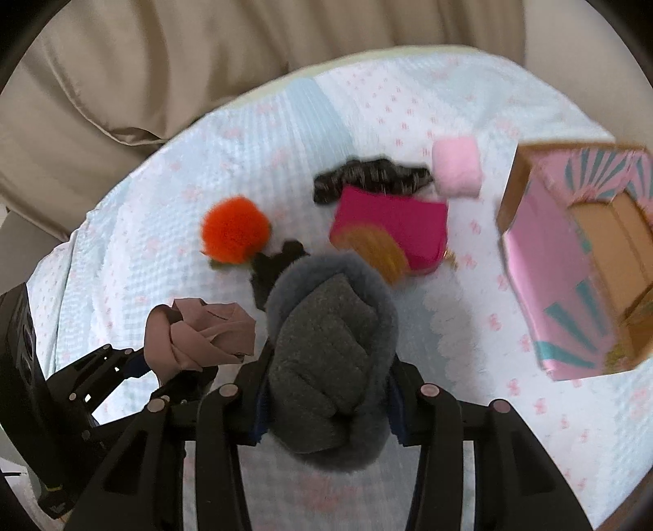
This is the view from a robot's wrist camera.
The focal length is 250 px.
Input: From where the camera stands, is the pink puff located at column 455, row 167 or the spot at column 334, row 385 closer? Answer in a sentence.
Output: I'd say the spot at column 334, row 385.
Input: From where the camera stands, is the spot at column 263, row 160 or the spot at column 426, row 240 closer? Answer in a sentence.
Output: I'd say the spot at column 426, row 240.
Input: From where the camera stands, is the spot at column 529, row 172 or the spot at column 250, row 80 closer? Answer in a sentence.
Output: I'd say the spot at column 529, row 172.
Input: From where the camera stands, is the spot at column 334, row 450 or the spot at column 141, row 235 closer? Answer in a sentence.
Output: I'd say the spot at column 334, row 450.
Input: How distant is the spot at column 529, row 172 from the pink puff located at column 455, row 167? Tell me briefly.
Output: ~3.4 inches
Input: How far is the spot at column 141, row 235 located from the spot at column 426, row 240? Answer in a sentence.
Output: It comes to 17.9 inches.
